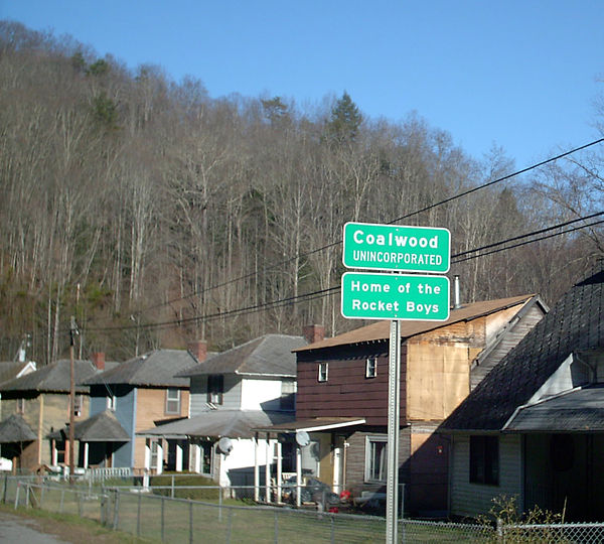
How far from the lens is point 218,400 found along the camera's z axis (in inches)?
1556

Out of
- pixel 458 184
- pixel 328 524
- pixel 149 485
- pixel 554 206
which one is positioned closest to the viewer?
pixel 328 524

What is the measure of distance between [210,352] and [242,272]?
13.7m

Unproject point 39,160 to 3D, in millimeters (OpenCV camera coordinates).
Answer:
(-21499, -9120, 68500)

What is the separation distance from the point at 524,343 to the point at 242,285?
144 ft

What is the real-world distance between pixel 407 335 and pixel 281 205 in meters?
37.6

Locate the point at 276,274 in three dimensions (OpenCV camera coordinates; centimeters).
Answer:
(-195, 19, 6338)

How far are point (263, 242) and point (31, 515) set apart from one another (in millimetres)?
45222

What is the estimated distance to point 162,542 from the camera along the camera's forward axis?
689 inches

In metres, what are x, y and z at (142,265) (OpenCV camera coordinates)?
(-13.30, -0.55, 69.62)

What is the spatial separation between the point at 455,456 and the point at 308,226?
35866 millimetres

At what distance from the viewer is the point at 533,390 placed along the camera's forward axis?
2036cm

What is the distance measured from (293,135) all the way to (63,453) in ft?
113

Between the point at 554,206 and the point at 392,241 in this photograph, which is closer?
the point at 392,241

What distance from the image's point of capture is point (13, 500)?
2839 cm

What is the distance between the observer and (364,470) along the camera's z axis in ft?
95.1

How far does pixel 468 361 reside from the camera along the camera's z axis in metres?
28.3

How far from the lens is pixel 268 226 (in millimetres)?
65688

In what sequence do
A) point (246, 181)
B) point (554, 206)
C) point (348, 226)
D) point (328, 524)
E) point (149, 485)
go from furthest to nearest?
point (246, 181) > point (554, 206) > point (149, 485) > point (328, 524) > point (348, 226)

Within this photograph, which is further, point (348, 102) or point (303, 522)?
point (348, 102)

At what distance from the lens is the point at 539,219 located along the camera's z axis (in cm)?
4725

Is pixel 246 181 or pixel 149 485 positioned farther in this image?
pixel 246 181

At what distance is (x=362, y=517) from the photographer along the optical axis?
1271 centimetres
